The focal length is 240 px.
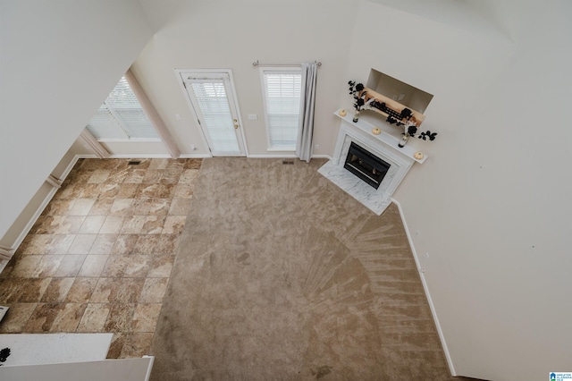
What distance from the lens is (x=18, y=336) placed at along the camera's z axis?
3.51 meters

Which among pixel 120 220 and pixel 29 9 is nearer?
pixel 29 9

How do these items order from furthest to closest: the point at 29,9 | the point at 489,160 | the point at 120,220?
the point at 120,220 → the point at 489,160 → the point at 29,9

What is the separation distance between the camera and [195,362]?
3.31 meters

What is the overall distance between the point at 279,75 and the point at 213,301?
3.87m

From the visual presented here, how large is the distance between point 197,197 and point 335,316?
11.2ft

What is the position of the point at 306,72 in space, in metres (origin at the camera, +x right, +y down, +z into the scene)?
(0.33, -1.94, 4.04)

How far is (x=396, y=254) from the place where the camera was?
4242 millimetres

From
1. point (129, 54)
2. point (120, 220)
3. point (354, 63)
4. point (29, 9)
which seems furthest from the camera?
point (120, 220)

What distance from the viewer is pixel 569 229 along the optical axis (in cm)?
191

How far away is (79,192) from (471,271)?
691 cm

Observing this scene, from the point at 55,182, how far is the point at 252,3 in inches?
203

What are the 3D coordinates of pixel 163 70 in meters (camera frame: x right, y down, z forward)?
(-2.07, -2.03, 4.13)

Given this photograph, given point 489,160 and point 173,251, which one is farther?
point 173,251

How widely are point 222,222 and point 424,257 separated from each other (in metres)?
3.54

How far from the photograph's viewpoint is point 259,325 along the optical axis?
141 inches

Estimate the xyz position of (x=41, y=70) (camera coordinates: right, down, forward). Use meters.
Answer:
(-2.20, -1.08, 2.21)

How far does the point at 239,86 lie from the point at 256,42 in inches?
32.5

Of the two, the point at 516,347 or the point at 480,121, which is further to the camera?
the point at 480,121

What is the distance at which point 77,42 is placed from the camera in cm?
249

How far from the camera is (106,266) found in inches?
162

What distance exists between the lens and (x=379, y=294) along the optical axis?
3.82 meters

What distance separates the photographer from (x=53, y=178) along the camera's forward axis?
16.3ft
